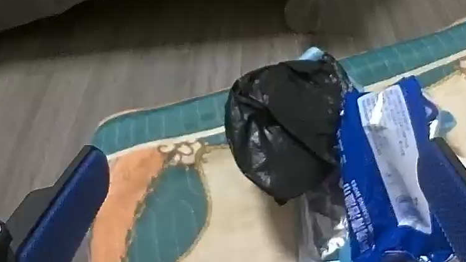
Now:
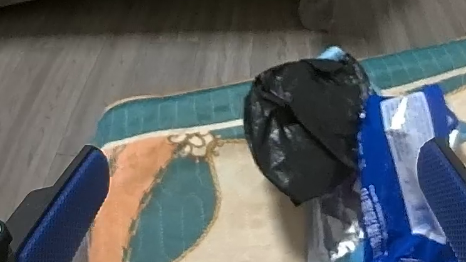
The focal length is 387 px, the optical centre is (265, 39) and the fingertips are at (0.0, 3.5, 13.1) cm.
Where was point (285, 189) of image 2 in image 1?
[268, 189]
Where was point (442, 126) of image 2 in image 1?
[420, 117]
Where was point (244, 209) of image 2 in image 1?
[234, 212]
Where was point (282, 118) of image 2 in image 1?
[262, 121]
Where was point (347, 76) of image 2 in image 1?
[327, 76]
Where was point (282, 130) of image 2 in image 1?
[263, 132]
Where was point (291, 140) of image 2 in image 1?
[272, 142]
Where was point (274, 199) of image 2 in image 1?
[262, 201]
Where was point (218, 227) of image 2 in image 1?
[211, 231]
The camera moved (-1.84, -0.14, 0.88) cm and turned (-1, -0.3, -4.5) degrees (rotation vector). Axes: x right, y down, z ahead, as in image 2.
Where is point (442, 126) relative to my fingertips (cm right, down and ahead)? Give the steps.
In image 1: (420, 117)
Lens distortion: too large to triangulate
Estimated depth: about 25.4 cm
Right of the camera: about 12.8 cm
Down from the camera: about 6.4 cm
From the fingertips = (right, down, depth) - fingertips = (12.8, 6.4, 25.4) - (0.0, 3.5, 13.1) = (12.8, 2.9, 12.3) cm
Between the fingers? no
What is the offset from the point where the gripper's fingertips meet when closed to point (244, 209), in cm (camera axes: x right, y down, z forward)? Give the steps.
In image 1: (234, 212)
Lens distortion: large, but it has little effect on this depth
Corrected for the turn = (234, 212) rotated by (1, 0.3, 4.5) degrees = (223, 201)
Disparity in x = 223 - 244 = -21 px
Pixels from centre = 223 - 265 = -42 px
Depth = (focal length * move right - pixels from centre * move ahead) / disparity = (387 * (-1.84) - (-42) * 0.88) / (-21) = (-712.08 - (-36.96)) / (-21) = -675.12 / (-21) = 32.1 cm
Right of the camera: about -1.9 cm
Down from the camera: about 15.1 cm
From the fingertips = (right, down, depth) - fingertips = (-1.9, 15.1, 32.1) - (0.0, 3.5, 13.1) = (-1.9, 11.6, 19.0) cm
Between the fingers? no
